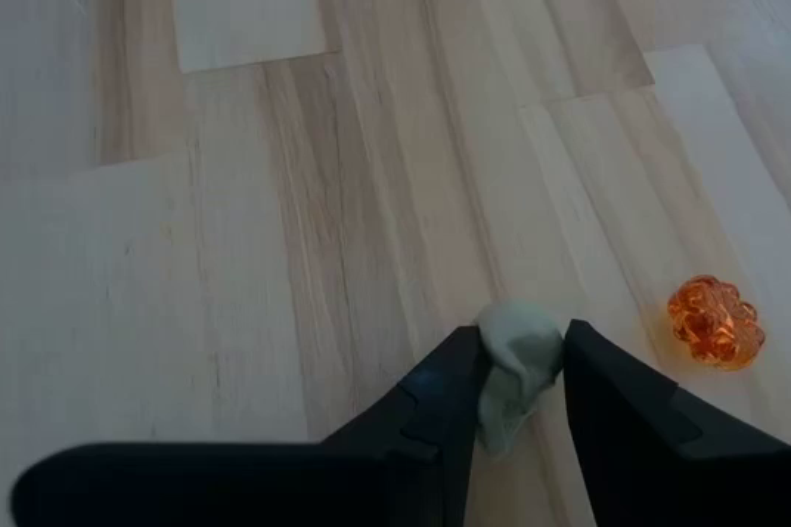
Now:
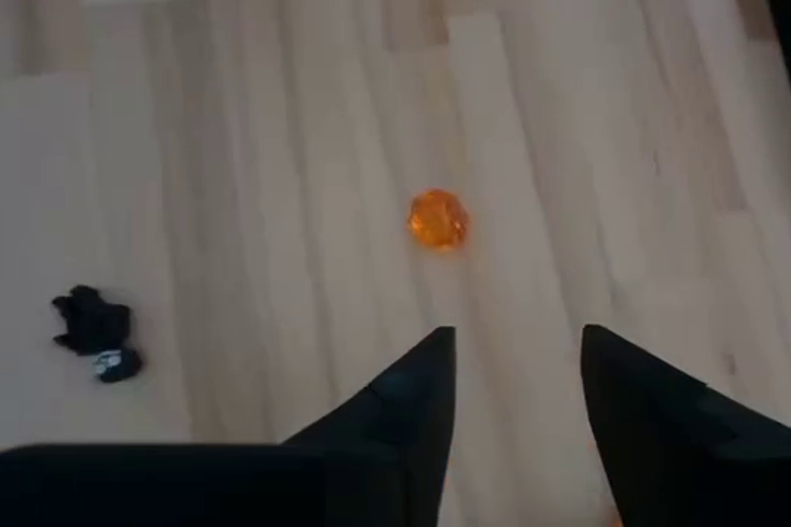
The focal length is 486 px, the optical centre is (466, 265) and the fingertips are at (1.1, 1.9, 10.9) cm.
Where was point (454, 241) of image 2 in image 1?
[744, 353]
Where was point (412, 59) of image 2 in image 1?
[612, 107]
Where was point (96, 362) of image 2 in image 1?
out of view
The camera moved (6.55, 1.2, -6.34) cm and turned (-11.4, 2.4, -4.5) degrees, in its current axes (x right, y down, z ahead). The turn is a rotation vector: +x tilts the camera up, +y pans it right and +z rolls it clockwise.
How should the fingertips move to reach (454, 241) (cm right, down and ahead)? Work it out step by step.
Match in image 1: (744, 353)
Lens distortion: small
Without the rotation = (744, 353) rotated by (11.4, -2.4, 4.5) degrees = (709, 274)
Parallax in x = 709 - 454 = 255 px
Pixels from centre = 709 - 466 = 243 px
Depth = (focal length * move right - pixels from centre * move ahead) / parallax = (486 * 6.55 - 243 * (-6.34)) / 255 = (3183.3 - (-1540.62)) / 255 = 4723.92 / 255 = 18.5 cm
Right of the camera = (x - centre x) * depth / focal length = (454 - 466) * 18.5 / 486 = -0.5 cm
Down from the camera = (y - centre y) * depth / focal length = (241 - 265) * 18.5 / 486 = -0.9 cm
From the fingertips = (right, down, depth) - fingertips = (-0.5, -0.9, 18.5) - (1.1, 1.9, 10.9) = (-1.6, -2.8, 7.6) cm
Would the fingertips close on that exact spot? no
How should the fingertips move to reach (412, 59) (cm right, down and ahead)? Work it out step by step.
Match in image 1: (612, 107)
Lens distortion: small
Without the rotation = (612, 107) rotated by (11.4, -2.4, 4.5) degrees = (619, 7)
Parallax in x = 619 - 412 = 207 px
Pixels from centre = 619 - 466 = 153 px
Depth = (focal length * move right - pixels from centre * move ahead) / parallax = (486 * 6.55 - 153 * (-6.34)) / 207 = (3183.3 - (-970.02)) / 207 = 4153.32 / 207 = 20.1 cm
Right of the camera = (x - centre x) * depth / focal length = (412 - 466) * 20.1 / 486 = -2.2 cm
Down from the camera = (y - centre y) * depth / focal length = (59 - 265) * 20.1 / 486 = -8.5 cm
From the fingertips = (right, down, depth) - fingertips = (-2.2, -8.5, 20.1) - (1.1, 1.9, 10.9) = (-3.3, -10.4, 9.2) cm
Would the fingertips close on that exact spot? no
